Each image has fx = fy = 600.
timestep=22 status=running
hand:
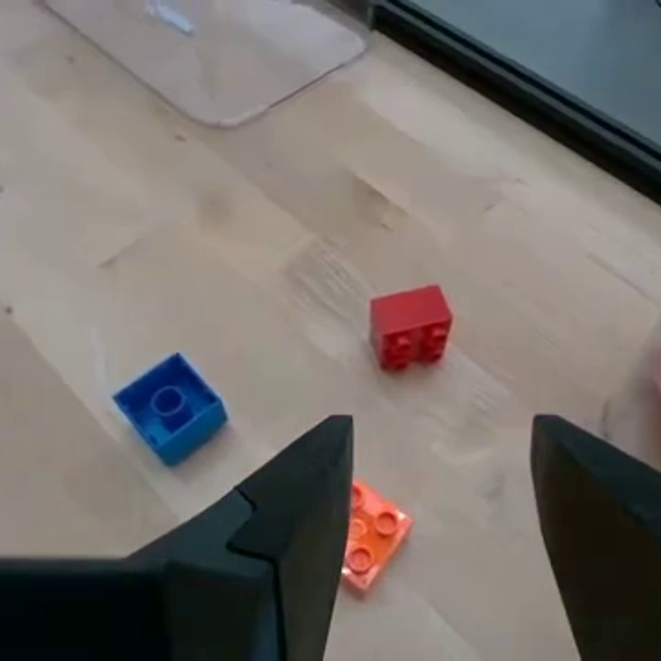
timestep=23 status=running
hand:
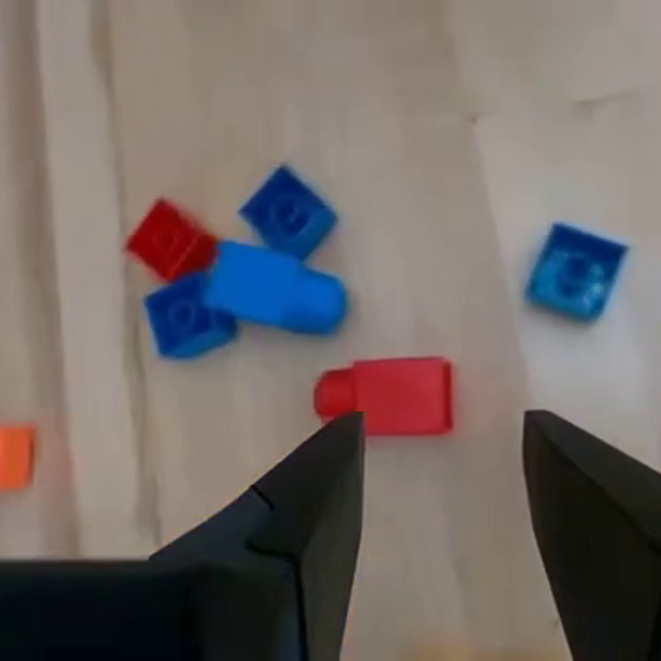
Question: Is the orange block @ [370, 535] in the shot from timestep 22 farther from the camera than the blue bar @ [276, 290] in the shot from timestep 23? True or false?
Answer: false

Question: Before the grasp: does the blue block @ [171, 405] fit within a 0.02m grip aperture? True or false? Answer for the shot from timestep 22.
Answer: false

